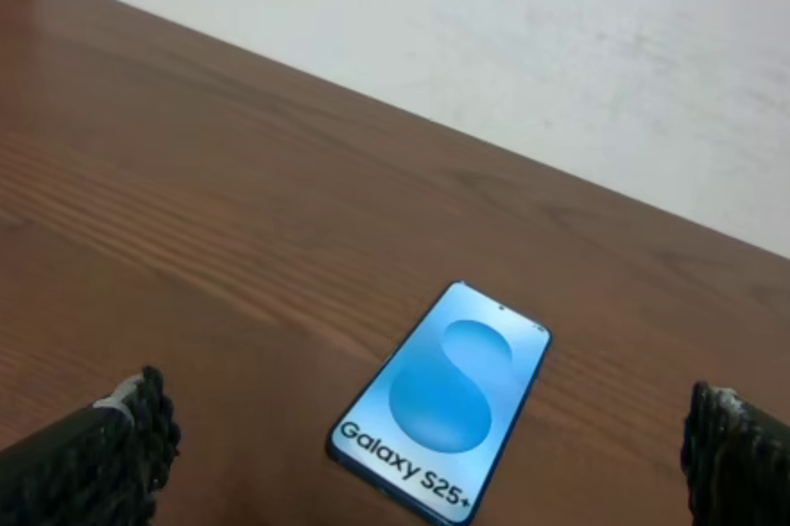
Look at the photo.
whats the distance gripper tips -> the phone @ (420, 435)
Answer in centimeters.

Around 19.9 centimeters.

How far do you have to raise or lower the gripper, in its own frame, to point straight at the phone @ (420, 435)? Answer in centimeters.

Down 14.7 centimeters.

